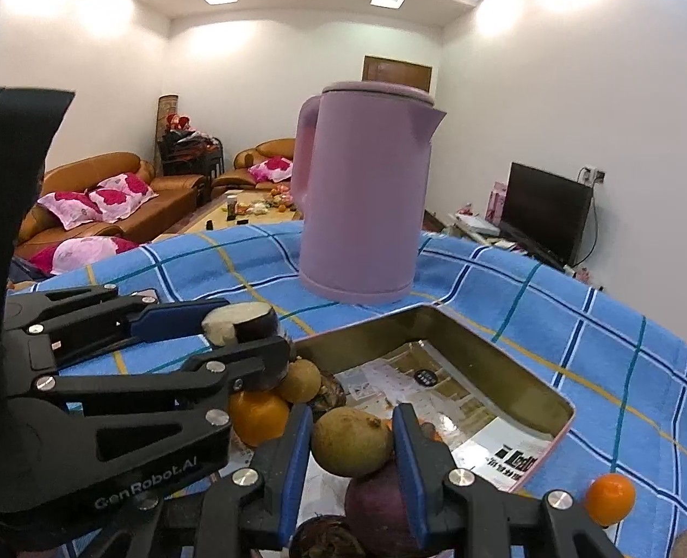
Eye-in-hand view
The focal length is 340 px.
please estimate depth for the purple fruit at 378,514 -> 9 centimeters
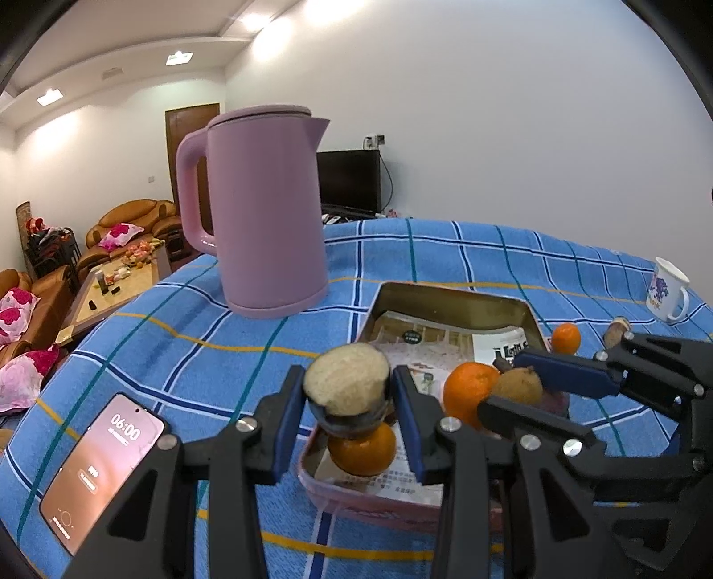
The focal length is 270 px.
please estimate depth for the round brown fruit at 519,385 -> 10 centimeters
